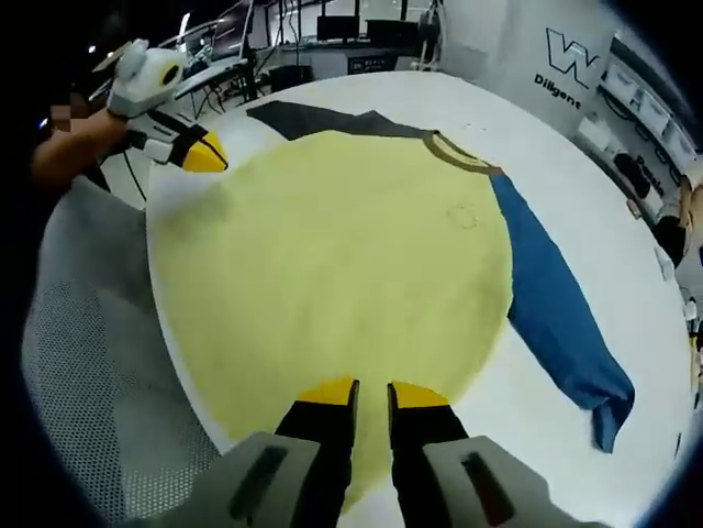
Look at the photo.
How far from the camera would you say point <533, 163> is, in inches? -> Point <533, 163> sits about 12.9 in away.
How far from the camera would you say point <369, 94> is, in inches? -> Point <369, 94> sits about 17.1 in away.
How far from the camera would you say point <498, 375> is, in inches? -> Point <498, 375> sits about 5.9 in away.
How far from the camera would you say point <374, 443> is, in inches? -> Point <374, 443> sits about 5.0 in away.
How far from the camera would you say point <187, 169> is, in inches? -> Point <187, 169> sits about 6.6 in away.
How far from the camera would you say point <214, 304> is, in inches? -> Point <214, 304> sits about 6.7 in away.
